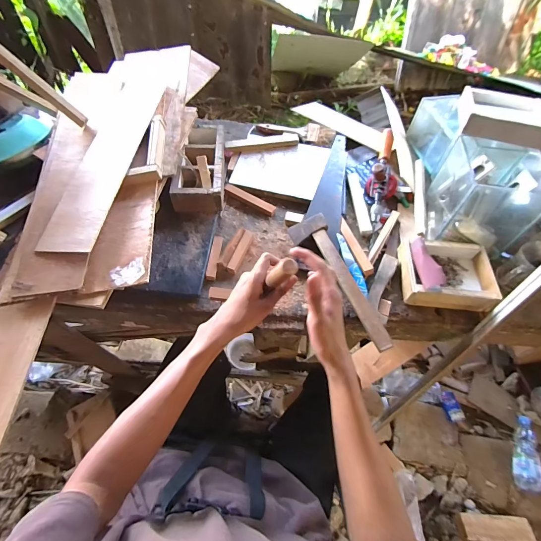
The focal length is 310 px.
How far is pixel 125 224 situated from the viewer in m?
0.604

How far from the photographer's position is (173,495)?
48.1cm

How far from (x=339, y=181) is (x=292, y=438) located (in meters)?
0.602

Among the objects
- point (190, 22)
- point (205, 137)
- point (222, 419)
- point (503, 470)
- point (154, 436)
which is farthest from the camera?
point (190, 22)

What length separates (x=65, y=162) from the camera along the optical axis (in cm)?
67.6

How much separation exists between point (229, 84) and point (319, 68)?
72.4 cm

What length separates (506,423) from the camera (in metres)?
1.205

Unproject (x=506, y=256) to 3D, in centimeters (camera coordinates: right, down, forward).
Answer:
(54.4, -3.4, 69.0)

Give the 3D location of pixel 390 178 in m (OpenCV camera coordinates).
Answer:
(0.305, -0.234, 0.752)

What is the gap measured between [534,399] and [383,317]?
44.25 inches

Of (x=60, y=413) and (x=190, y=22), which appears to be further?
(x=190, y=22)

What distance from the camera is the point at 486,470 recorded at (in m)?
1.139

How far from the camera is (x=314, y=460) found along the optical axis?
650mm

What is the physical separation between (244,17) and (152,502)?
95.64 inches

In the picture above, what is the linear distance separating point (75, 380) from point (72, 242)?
105.4cm

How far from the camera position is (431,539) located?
1027 mm

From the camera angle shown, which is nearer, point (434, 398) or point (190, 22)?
point (434, 398)

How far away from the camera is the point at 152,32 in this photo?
203.8 cm

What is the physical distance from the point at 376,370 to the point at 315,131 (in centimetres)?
89.2

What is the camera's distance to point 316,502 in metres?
0.579

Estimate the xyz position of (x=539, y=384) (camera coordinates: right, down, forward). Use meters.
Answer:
(1.064, 0.442, 1.215)

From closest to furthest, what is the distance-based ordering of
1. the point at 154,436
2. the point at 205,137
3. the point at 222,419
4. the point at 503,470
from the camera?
the point at 154,436
the point at 205,137
the point at 222,419
the point at 503,470

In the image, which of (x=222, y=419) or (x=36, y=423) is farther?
(x=36, y=423)
